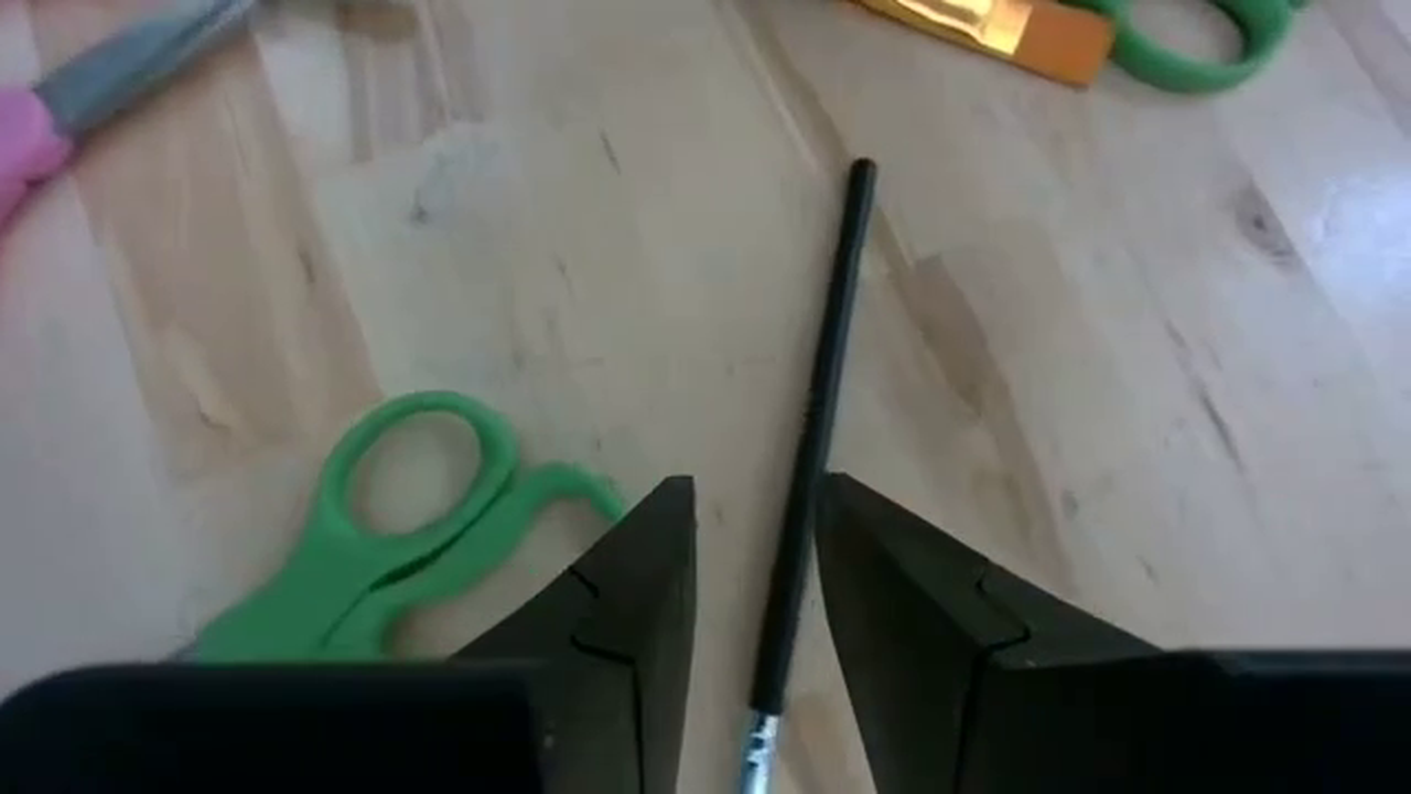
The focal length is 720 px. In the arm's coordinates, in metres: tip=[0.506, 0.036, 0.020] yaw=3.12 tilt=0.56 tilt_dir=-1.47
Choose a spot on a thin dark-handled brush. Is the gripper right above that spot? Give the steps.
Thin dark-handled brush: pixel (821, 378)
Spot straight below the gripper: (765, 525)
Gap right in the image ≈ 0.010 m
Gap up in the image ≈ 0.027 m
Image right, in the arm's axes = (cos(yaw), sin(yaw)) = (cos(3.12), sin(3.12)) = (-1.000, 0.022)
Image up, in the arm's axes = (-sin(yaw), cos(yaw)) = (-0.022, -1.000)
Move = gap right · image right + gap up · image up = 0.010 · (-1.000, 0.022) + 0.027 · (-0.022, -1.000) = (-0.011, -0.027) m
New position = tip + move = (0.506, 0.036) + (-0.011, -0.027) = (0.495, 0.009) m
Distance to move = √((-0.011)² + (-0.027)²) = 0.029 m
Lined up (within 0.02 m)? 0.029 ≥ 0.02, so no
